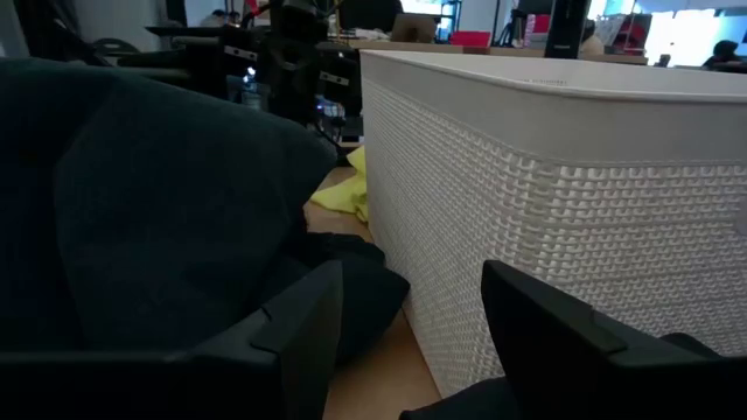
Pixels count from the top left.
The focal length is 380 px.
range to the white bin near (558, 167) from gripper tips - 6.8cm.
